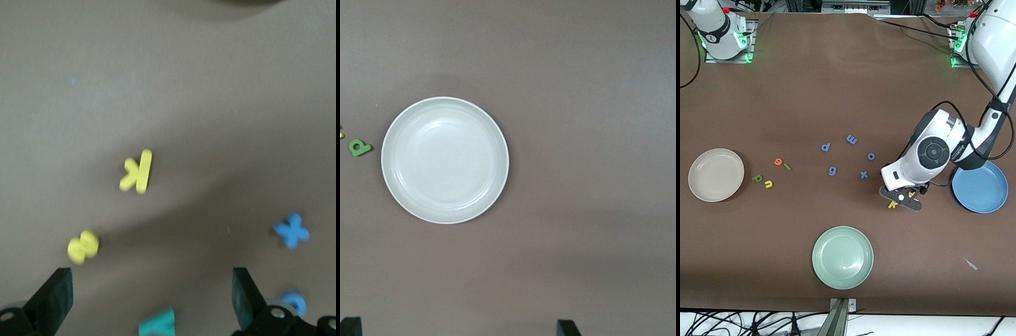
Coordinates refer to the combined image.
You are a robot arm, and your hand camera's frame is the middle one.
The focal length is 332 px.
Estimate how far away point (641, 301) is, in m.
0.60
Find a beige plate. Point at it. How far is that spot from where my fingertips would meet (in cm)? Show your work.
Where the fingertips would meet: pixel (462, 326), depth ≈ 16.4 cm
Beige plate: pixel (446, 160), depth ≈ 53.4 cm
Forward = object depth - fingertip depth = 53.4 - 16.4 = 37.0 cm
Right of the fingertips ≈ -5.0 cm
Down from the fingertips ≈ -13.4 cm
Straight-line distance = sqrt(forward^2 + right^2 + down^2) = sqrt(37.0^2 + (-5.0)^2 + (-13.4)^2) = 39.7 cm
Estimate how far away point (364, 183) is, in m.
0.55
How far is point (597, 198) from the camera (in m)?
0.55
